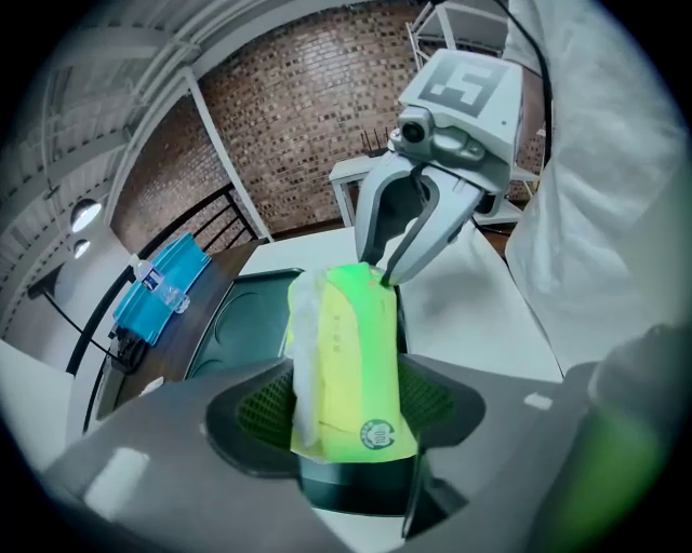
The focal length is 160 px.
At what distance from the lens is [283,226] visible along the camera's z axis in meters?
2.199

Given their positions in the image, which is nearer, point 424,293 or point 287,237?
point 424,293

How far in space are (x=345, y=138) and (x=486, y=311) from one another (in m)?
1.879

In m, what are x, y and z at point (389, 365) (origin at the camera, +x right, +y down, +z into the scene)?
(0.024, 0.049, 0.079)

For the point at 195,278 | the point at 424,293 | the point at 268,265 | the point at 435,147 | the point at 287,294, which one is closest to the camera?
the point at 435,147

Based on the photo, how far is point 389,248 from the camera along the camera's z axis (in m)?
0.325

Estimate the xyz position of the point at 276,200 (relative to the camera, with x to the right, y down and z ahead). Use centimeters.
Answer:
(-88.9, -96.9, 191.1)

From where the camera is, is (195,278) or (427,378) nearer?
(427,378)

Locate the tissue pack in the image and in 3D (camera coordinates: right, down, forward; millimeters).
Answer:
(346,358), at (1, 44, 81)

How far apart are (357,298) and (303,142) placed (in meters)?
1.975

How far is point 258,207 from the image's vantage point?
78.48 inches

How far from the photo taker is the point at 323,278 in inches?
4.44

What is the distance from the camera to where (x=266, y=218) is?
6.949ft

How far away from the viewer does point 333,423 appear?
6.5cm

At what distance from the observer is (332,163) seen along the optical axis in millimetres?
1570

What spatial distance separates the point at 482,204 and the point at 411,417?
0.173m

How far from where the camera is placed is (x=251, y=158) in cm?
150.2

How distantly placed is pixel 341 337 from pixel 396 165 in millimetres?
147
